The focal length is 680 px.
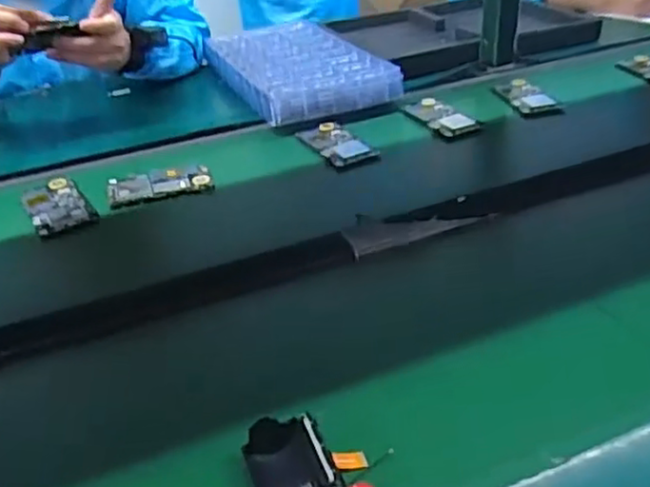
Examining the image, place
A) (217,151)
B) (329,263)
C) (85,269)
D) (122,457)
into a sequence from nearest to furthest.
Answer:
(122,457), (329,263), (85,269), (217,151)

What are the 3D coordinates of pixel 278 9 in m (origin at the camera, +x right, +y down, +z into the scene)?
(-0.121, -0.610, 1.766)

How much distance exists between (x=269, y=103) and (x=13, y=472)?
57.7cm

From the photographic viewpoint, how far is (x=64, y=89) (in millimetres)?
1158

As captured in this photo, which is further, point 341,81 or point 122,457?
point 341,81

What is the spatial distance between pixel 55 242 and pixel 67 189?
87 mm

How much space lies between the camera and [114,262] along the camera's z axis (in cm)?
78.8

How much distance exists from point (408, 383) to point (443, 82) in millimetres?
642

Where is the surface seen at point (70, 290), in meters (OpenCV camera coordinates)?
(-0.290, 0.054, 0.776)

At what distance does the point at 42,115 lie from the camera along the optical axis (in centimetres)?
112.5

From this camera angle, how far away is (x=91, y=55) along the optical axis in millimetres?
903

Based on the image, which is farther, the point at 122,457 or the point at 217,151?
the point at 217,151

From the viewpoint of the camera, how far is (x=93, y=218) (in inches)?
30.00

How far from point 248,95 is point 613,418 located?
0.638m

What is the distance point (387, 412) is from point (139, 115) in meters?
0.805

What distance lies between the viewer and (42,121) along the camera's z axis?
3.701 feet

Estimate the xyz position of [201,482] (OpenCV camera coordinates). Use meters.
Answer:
(-0.086, 0.167, 0.474)

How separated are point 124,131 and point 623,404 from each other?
89.5 cm

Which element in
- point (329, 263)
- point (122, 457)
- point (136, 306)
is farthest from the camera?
point (329, 263)

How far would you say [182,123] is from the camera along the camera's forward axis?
119.2 centimetres

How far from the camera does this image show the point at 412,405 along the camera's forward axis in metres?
0.550

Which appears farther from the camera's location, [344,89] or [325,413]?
[344,89]

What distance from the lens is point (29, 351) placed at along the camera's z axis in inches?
22.90
